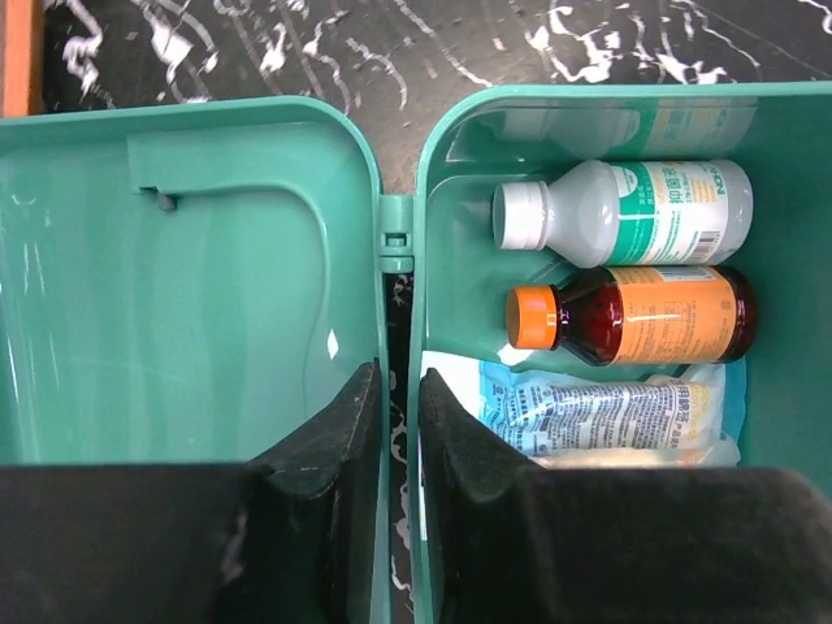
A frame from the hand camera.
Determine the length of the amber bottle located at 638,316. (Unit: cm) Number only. 10.0
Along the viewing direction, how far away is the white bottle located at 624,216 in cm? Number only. 19.6
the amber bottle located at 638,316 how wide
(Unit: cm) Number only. 4.1
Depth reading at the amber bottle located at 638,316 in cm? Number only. 20.5
